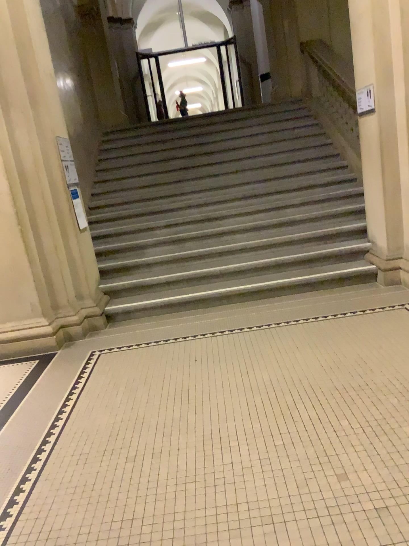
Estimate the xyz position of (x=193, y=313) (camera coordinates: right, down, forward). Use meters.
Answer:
(-0.09, 0.44, 4.28)

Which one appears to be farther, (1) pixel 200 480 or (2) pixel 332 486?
(1) pixel 200 480

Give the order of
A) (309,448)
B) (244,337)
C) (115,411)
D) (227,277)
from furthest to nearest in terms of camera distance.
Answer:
(227,277) > (244,337) > (115,411) > (309,448)

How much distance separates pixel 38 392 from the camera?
10.4 ft

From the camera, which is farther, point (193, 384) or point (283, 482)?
point (193, 384)

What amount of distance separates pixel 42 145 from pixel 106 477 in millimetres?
2934

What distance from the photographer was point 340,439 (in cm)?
217

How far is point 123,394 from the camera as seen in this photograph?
294cm

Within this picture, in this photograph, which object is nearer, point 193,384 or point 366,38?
point 193,384

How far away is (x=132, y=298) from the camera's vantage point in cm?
458

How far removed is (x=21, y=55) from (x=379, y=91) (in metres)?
3.08

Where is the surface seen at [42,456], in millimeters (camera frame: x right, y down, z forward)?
(-856, 1007, 2414)

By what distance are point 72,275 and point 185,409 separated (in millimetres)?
2143

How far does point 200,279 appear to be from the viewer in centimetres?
475

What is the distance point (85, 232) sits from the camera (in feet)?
14.9

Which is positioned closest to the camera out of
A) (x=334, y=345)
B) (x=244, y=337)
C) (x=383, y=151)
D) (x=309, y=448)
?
(x=309, y=448)

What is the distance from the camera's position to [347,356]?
298 cm

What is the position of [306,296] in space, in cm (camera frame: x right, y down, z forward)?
(98, 28, 430)

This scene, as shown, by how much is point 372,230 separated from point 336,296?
0.88m

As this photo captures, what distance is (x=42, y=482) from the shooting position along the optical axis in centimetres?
221

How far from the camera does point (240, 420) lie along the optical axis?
245 cm

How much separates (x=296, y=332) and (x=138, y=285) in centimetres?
186

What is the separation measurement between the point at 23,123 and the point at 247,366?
276 centimetres
